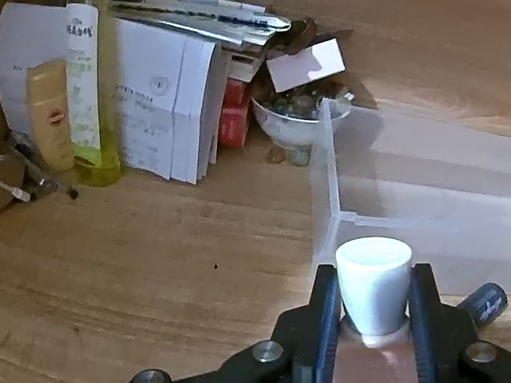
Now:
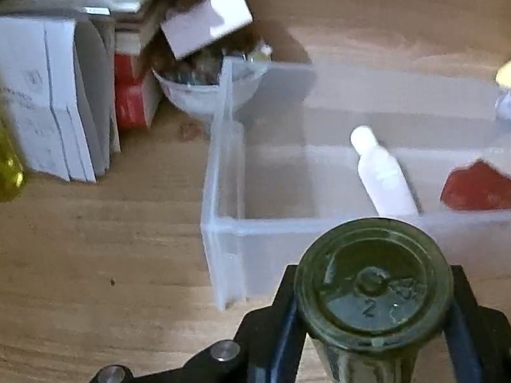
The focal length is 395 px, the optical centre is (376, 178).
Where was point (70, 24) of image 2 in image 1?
[210, 43]
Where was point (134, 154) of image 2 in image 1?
[227, 167]
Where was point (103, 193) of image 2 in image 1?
[201, 195]
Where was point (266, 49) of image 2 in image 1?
[349, 96]
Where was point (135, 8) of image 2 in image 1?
[261, 42]
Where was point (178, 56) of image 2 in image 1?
[279, 89]
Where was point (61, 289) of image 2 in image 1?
[164, 266]
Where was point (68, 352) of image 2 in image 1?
[170, 318]
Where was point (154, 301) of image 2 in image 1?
[255, 285]
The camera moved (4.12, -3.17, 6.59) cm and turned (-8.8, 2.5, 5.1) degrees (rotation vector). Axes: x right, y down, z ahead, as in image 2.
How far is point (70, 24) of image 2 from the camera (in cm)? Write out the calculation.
Same point in image 1: (210, 43)
Lens distortion: too large to triangulate
Estimated depth ≈ 16.9 cm
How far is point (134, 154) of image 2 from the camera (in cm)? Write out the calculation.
Same point in image 1: (227, 167)
Lens distortion: too large to triangulate
Estimated depth ≈ 28.3 cm
